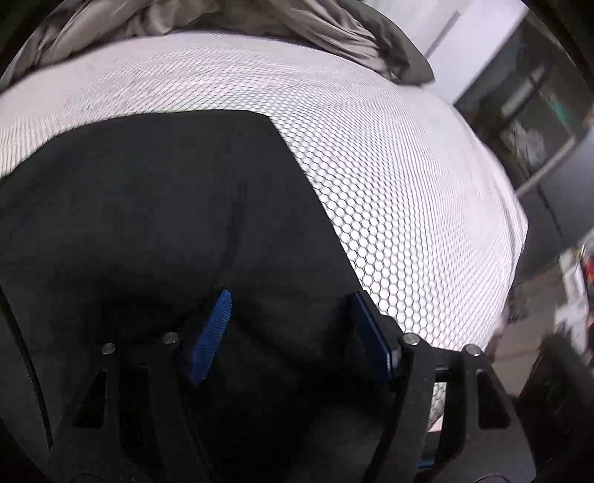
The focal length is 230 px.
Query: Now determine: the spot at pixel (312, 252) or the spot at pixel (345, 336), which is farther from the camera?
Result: the spot at pixel (312, 252)
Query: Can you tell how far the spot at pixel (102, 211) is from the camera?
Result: 99 mm
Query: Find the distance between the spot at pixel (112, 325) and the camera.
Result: 84 mm
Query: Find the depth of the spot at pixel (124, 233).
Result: 102 mm
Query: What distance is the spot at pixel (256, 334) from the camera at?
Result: 108 mm
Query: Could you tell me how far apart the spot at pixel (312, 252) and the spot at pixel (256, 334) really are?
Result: 58 mm
